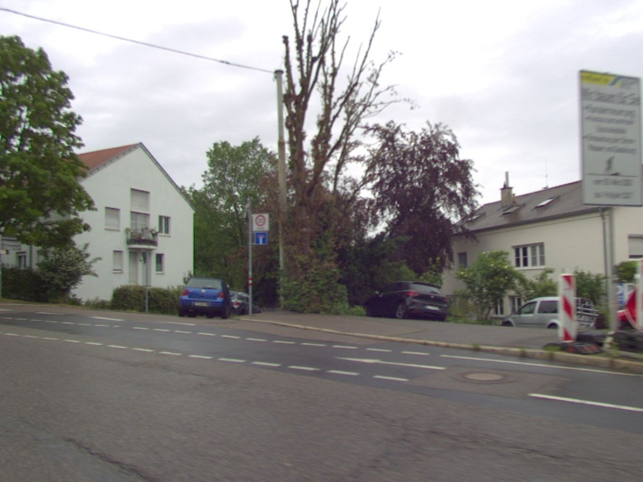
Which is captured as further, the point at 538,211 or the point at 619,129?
the point at 538,211

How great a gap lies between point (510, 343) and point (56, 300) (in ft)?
79.3

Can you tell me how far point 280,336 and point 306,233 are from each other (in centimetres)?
680

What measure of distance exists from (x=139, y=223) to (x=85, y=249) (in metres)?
9.79

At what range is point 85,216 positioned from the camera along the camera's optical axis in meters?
33.3

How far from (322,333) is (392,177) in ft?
65.7

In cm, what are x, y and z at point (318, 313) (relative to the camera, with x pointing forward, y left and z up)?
(1785, 8, -239)

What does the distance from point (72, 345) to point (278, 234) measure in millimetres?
12366

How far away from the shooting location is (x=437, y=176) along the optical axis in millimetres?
30721

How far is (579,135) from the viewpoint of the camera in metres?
7.82

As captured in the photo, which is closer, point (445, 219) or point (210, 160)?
point (445, 219)

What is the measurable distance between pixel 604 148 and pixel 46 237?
2715 cm

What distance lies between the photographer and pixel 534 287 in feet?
78.0

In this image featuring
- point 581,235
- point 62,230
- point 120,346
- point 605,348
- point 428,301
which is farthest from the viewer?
point 62,230

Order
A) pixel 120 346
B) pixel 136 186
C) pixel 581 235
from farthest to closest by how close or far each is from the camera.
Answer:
pixel 136 186
pixel 581 235
pixel 120 346

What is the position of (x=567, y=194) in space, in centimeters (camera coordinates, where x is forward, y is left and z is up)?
(2925, -1402, 257)

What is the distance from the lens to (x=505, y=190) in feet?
111

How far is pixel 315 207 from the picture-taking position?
19722 mm

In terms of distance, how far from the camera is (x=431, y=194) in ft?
97.4

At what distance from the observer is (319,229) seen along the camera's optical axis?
1892 centimetres

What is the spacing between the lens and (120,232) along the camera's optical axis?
35.6 metres

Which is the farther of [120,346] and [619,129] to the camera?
[120,346]

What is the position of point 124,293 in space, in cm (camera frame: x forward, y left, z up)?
(2932, 1058, -278)
